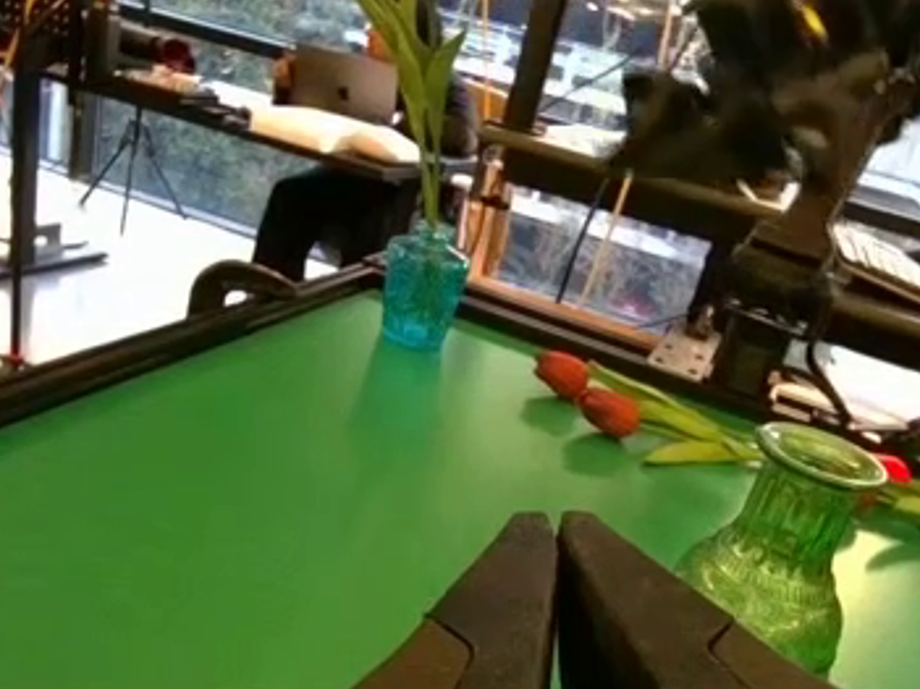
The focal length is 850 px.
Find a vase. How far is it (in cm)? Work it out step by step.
Location: (423, 258)
Edge pixels: (421, 349), (429, 227)
Size in the image = √((429 - 421)² + (349 - 227)²) = 122 px
True size ≈ 10.4 cm
Distance from the camera = focal length · true size / size in the image = 850 · 10.4 / 122 = 72.5 cm
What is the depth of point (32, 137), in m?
2.746
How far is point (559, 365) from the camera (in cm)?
69.1
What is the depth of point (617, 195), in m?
1.147
